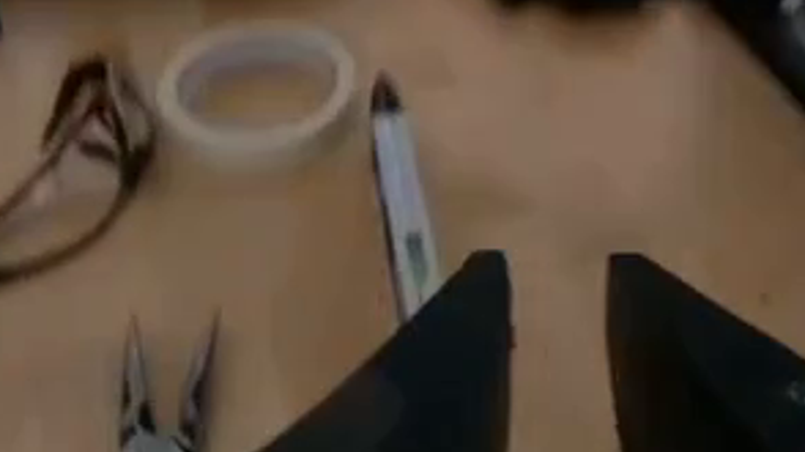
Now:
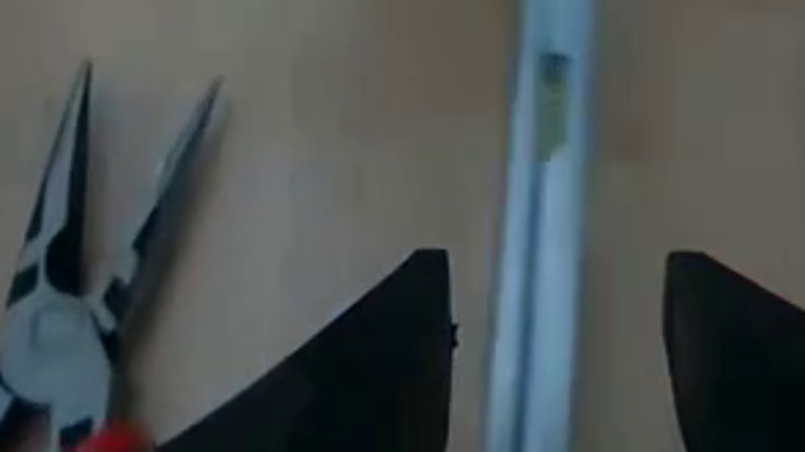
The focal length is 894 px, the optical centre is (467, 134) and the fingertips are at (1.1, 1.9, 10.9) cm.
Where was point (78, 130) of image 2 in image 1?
[138, 348]
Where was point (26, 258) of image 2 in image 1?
[125, 420]
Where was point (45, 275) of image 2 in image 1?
[140, 426]
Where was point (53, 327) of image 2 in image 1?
out of view
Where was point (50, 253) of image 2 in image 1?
[140, 414]
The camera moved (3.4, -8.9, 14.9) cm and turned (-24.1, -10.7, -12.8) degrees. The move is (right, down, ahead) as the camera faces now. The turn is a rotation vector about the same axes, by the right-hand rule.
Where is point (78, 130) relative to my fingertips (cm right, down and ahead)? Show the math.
Same point in image 1: (138, 348)
Lens distortion: small
Corrected for the turn = (138, 348) rotated by (24.1, 10.7, 12.8) degrees = (322, -90)
Shift in x = 322 − 78 = 244 px
Pixels from centre = 322 − 467 = -145 px
Depth = (focal length × move right − pixels from centre × move ahead) / shift = (894 × 3.4 − (-145) × 14.9) / 244 = (3039.6 − (-2160.5)) / 244 = 5200.1 / 244 = 21.3 cm
Right of the camera = (x − centre x) × depth / focal length = (78 − 467) × 21.3 / 894 = -9.3 cm
Down from the camera = (y − centre y) × depth / focal length = (130 − 134) × 21.3 / 894 = -0.1 cm
Offset = (right, down, depth) − fingertips = (-9.3, -0.1, 21.3) − (1.1, 1.9, 10.9) = (-10.4, -2.0, 10.4) cm
Between the fingers? no
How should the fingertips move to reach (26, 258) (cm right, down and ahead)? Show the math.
Same point in image 1: (125, 420)
Lens distortion: small
Corrected for the turn = (125, 420) rotated by (24.1, 10.7, 12.8) degrees = (303, -26)
Shift in y = -26 − 258 = -284 px
Pixels from centre = -26 − 134 = -160 px
Depth = (focal length × move down − pixels from centre × move ahead) / shift = (894 × (-8.9) − (-160) × 14.9) / (-284) = (-7956.6 − (-2384)) / (-284) = -5572.6 / (-284) = 19.6 cm
Right of the camera = (x − centre x) × depth / focal length = (26 − 467) × 19.6 / 894 = -9.7 cm
Down from the camera = (y − centre y) × depth / focal length = (258 − 134) × 19.6 / 894 = 2.7 cm
Offset = (right, down, depth) − fingertips = (-9.7, 2.7, 19.6) − (1.1, 1.9, 10.9) = (-10.8, 0.8, 8.7) cm
Between the fingers? no
